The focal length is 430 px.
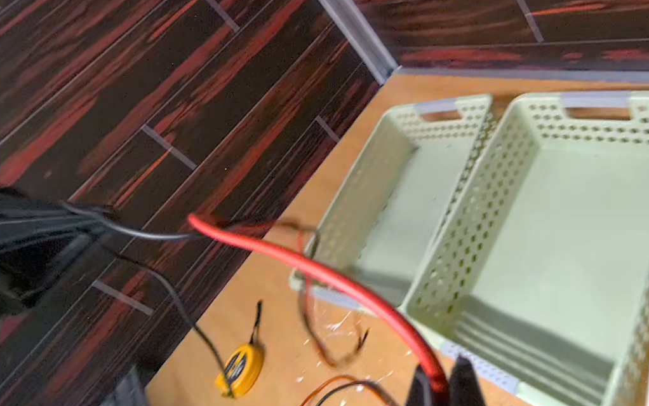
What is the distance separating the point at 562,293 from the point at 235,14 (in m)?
0.734

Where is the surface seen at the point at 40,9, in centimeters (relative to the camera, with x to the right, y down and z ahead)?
(-40.1, -27.4, 73.3)

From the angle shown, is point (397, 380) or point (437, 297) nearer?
point (437, 297)

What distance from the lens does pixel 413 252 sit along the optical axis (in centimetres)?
58.0

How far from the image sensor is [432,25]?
0.737 metres

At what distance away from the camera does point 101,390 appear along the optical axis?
0.911 meters

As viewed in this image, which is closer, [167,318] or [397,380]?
[397,380]

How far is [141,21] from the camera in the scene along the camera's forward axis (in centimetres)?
78.7

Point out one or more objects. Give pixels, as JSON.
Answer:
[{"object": "red wire", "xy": [340, 284]}]

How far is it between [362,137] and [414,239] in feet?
1.054

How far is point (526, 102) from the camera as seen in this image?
47.1cm

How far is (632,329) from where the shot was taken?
26.8cm

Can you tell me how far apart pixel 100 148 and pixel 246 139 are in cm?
22.9

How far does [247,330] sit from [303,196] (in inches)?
9.55

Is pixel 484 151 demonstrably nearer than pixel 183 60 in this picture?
Yes

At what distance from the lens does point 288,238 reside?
0.830 m

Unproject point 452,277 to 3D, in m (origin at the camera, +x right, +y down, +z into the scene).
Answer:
(0.142, 0.076, 0.461)

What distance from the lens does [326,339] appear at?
2.012 feet
